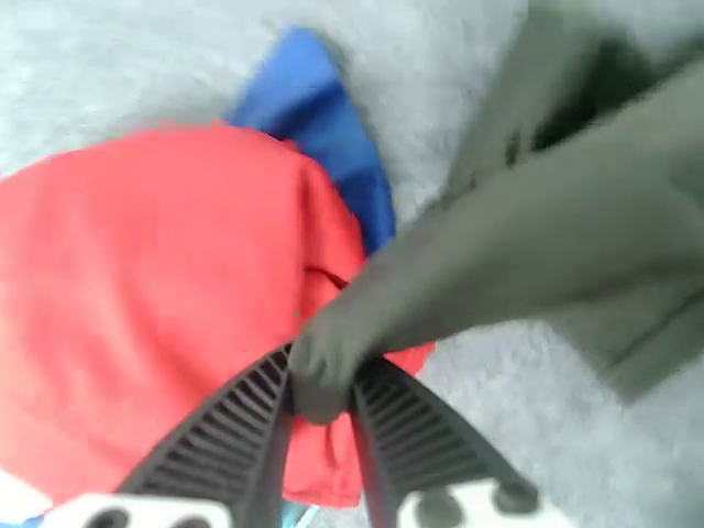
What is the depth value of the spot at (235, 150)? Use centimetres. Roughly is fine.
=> about 16 cm
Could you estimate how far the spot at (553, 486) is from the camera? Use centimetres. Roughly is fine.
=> about 23 cm
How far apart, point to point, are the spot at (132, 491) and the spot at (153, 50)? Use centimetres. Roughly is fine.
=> about 27 cm
